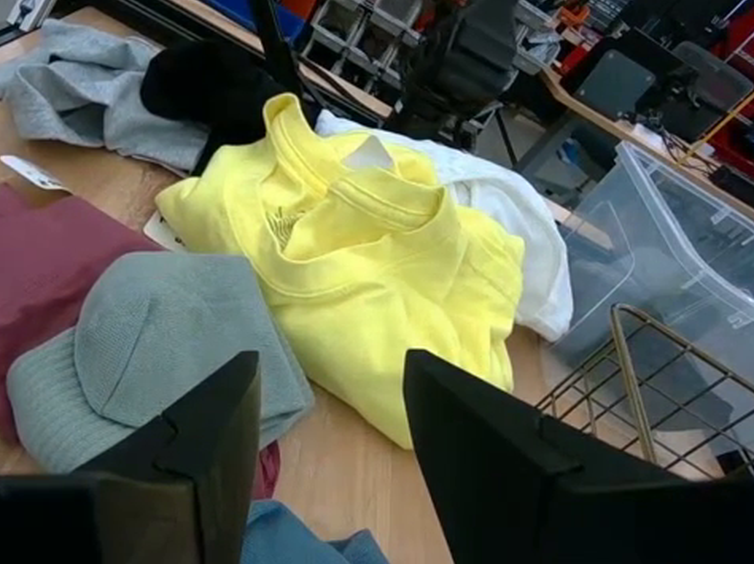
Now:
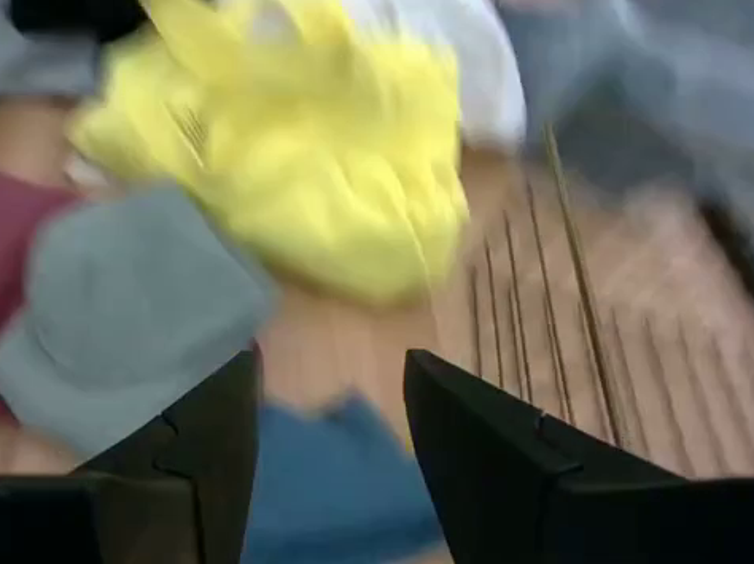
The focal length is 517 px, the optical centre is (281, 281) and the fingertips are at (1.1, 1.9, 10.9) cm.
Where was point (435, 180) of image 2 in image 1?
[489, 343]
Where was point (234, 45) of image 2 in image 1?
[335, 168]
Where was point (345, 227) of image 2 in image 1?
[397, 358]
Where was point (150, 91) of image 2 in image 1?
[249, 179]
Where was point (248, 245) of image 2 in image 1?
[295, 349]
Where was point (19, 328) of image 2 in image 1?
[58, 340]
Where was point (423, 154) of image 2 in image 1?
[483, 317]
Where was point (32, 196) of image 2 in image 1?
[115, 230]
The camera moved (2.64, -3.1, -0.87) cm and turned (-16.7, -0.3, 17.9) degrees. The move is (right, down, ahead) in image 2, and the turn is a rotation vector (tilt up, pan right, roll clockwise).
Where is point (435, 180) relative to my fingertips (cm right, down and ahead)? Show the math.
In image 1: (489, 343)
Lens distortion: small
Without the rotation = (489, 343) rotated by (16.7, 0.3, -17.9) degrees = (483, 124)
Parallax in y = 124 - 180 = -56 px
Pixels from centre = 124 - 281 = -157 px
Depth = (focal length · move down - pixels from centre · move ahead) / parallax = (517 · (-3.1) - (-157) · (-0.87)) / (-56) = (-1602.7 - 136.59) / (-56) = -1739.29 / (-56) = 31.1 cm
Right of the camera = (x - centre x) · depth / focal length = (435 - 281) · 31.1 / 517 = 9.3 cm
Down from the camera = (y - centre y) · depth / focal length = (180 - 281) · 31.1 / 517 = -6.1 cm
From the fingertips = (right, down, depth) - fingertips = (9.3, -6.1, 31.1) - (1.1, 1.9, 10.9) = (8.2, -8.0, 20.2) cm
If I closed now, would that point be between the fingertips? no
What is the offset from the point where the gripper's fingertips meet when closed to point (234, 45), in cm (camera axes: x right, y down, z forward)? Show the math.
In image 1: (335, 168)
Lens distortion: small
Without the rotation = (335, 168) rotated by (16.7, 0.3, -17.9) degrees = (277, -17)
Parallax in y = -17 - 45 = -62 px
Pixels from centre = -17 - 281 = -298 px
Depth = (focal length · move down - pixels from centre · move ahead) / parallax = (517 · (-3.1) - (-298) · (-0.87)) / (-62) = (-1602.7 - 259.26) / (-62) = -1861.96 / (-62) = 30.0 cm
Right of the camera = (x - centre x) · depth / focal length = (234 - 281) · 30.0 / 517 = -2.7 cm
Down from the camera = (y - centre y) · depth / focal length = (45 - 281) · 30.0 / 517 = -13.7 cm
From the fingertips = (right, down, depth) - fingertips = (-2.7, -13.7, 30.0) - (1.1, 1.9, 10.9) = (-3.8, -15.6, 19.1) cm
If I closed now, would that point be between the fingertips? no
